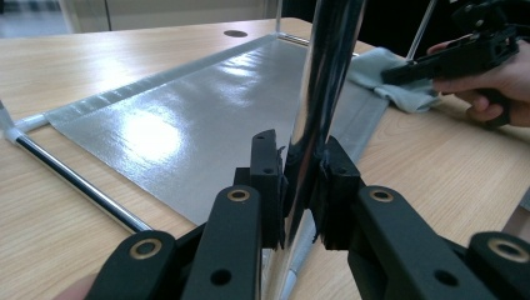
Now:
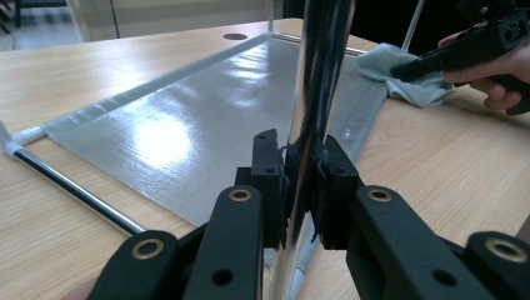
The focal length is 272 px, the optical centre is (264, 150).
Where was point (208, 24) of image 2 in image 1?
[202, 20]
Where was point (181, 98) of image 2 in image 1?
[185, 94]
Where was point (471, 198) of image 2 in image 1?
[464, 194]
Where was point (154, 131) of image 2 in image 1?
[159, 124]
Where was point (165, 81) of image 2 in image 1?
[169, 76]
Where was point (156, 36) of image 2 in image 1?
[156, 30]
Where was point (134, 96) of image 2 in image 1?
[137, 90]
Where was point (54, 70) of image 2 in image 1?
[53, 60]
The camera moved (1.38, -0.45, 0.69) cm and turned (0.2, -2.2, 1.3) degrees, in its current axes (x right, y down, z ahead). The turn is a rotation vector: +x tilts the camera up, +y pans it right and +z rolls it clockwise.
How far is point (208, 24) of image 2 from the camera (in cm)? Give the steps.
In image 1: (202, 20)
Lens distortion: small
Corrected for the turn = (202, 20) rotated by (-0.2, 2.2, -1.3) degrees = (210, 24)
Shift in x = 210 − 208 = 2 px, too small to triangulate
Estimated depth ≈ 167.8 cm
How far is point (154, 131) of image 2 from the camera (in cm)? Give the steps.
In image 1: (159, 124)
Lens distortion: small
Corrected for the turn = (159, 124) rotated by (-0.2, 2.2, -1.3) degrees = (170, 128)
Shift in x = 170 − 154 = 16 px
Pixels from centre = 170 − 264 = -94 px
Depth = (focal length × move right − pixels from centre × move ahead) ÷ shift = (272 × 1.38 − (-94) × 0.69) ÷ 16 = (375.36 − (-64.86)) ÷ 16 = 440.22 ÷ 16 = 27.5 cm
